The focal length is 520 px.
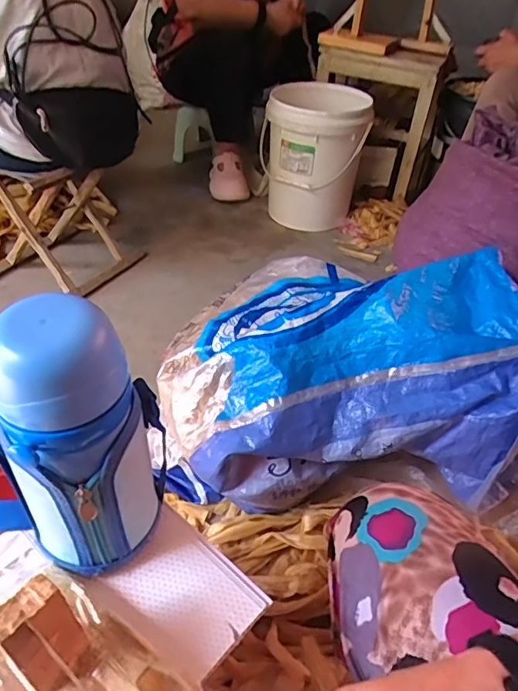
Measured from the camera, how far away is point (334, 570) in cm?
44.7

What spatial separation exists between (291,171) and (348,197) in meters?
0.19

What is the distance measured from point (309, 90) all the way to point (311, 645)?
4.626 ft

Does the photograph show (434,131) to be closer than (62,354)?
No

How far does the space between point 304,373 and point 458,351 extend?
7.85 inches

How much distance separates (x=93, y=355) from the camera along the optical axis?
287 millimetres

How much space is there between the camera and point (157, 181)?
1.68m

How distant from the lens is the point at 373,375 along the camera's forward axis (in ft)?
2.32

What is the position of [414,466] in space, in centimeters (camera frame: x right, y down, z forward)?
(23.5, 18.4, 78.5)

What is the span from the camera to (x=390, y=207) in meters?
1.57

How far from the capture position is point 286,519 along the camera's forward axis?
79.6cm

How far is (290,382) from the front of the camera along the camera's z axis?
0.68 m

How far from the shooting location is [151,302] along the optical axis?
48.61 inches

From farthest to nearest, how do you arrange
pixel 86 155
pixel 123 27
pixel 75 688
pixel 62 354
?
pixel 123 27
pixel 86 155
pixel 75 688
pixel 62 354

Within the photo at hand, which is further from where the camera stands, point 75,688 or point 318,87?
point 318,87

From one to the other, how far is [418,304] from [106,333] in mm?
513

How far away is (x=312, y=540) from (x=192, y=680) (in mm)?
457

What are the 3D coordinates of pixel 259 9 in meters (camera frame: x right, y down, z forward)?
(0.001, -0.884, 1.361)

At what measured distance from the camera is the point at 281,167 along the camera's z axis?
1447 millimetres

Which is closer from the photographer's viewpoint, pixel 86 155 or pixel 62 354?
pixel 62 354

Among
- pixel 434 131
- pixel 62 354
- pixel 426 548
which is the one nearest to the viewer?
pixel 62 354

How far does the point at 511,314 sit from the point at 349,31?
3.646ft

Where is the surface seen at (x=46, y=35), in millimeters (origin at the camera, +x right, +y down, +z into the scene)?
(-388, -564, 943)
